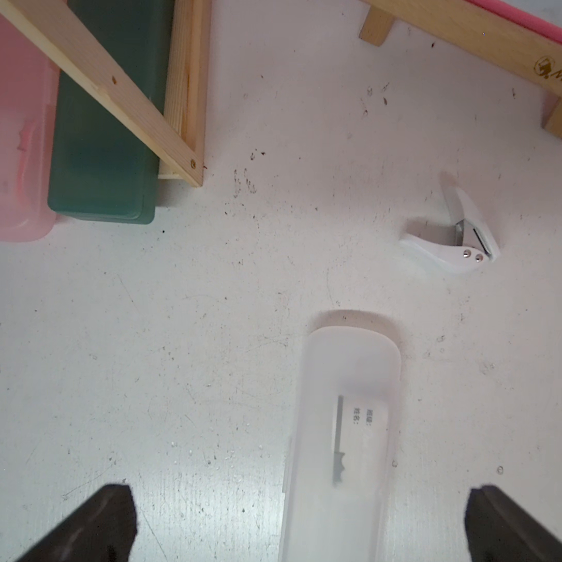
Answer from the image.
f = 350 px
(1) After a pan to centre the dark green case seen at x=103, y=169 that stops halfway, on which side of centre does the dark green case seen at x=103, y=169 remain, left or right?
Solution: Left
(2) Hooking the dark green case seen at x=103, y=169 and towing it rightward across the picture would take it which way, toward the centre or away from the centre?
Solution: Toward the centre
